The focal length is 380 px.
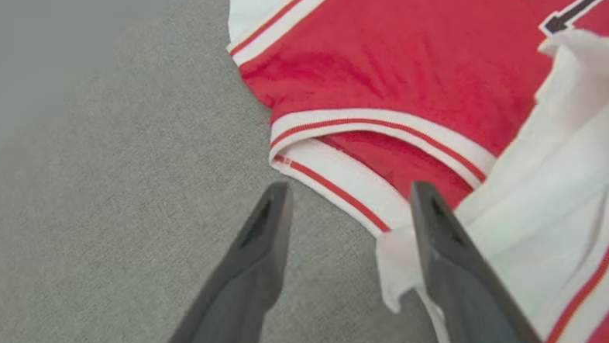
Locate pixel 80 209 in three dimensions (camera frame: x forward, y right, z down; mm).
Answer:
(254, -137, 23)

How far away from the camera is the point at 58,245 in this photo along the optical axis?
254mm

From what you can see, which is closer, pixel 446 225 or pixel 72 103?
pixel 446 225

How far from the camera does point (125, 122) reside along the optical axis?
26.3cm

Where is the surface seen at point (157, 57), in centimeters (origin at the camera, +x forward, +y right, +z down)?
(27.4, -10.0, -7.8)

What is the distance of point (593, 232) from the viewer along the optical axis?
126mm

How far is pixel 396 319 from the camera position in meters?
0.154

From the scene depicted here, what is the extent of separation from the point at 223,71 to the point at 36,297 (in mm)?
178

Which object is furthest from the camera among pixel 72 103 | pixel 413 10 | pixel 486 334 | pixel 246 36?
pixel 72 103

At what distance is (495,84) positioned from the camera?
0.526 ft

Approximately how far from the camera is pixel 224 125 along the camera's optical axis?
0.734 ft

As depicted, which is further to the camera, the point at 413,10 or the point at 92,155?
the point at 92,155

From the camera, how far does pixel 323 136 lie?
18.7 centimetres

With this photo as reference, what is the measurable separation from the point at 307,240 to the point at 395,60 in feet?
0.321

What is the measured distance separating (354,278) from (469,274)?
0.323 feet

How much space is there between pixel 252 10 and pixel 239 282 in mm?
196

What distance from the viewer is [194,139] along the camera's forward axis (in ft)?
0.753

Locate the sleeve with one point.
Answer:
(562, 178)
